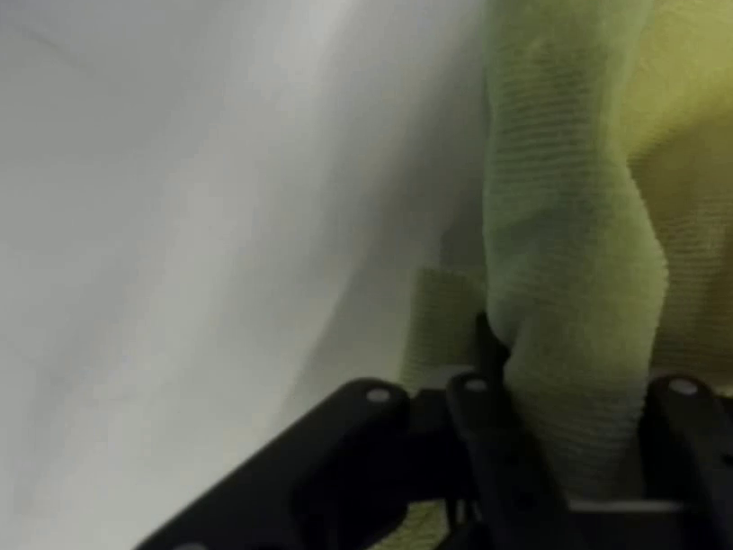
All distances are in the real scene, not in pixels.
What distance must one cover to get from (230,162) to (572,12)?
0.360ft

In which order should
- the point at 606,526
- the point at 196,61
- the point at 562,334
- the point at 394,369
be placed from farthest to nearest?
the point at 394,369 → the point at 196,61 → the point at 562,334 → the point at 606,526

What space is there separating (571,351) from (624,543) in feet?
0.126

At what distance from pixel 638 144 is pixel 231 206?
0.381 feet

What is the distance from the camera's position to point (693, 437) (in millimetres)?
101

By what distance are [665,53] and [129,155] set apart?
5.81 inches

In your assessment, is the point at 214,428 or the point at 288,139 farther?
the point at 214,428

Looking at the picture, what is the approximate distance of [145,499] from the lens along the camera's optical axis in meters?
0.229

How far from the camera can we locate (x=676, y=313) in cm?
15.0

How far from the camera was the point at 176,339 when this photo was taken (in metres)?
0.213

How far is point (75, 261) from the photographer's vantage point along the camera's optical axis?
208 mm

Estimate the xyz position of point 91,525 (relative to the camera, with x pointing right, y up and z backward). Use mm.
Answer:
(-94, -86, -233)

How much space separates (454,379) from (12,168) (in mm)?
151

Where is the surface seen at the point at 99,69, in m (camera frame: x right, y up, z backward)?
(-0.076, 0.059, -0.193)

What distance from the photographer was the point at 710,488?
0.290 feet

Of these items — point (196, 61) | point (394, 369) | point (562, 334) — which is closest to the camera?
point (562, 334)

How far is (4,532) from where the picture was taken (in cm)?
23.5

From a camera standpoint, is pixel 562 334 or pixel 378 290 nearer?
pixel 562 334

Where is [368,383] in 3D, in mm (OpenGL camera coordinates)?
(0, -21, -126)

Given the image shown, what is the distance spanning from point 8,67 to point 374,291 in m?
0.124

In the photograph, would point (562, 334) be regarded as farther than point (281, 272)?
No

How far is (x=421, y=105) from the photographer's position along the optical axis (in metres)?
0.191

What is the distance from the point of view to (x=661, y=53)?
0.462ft
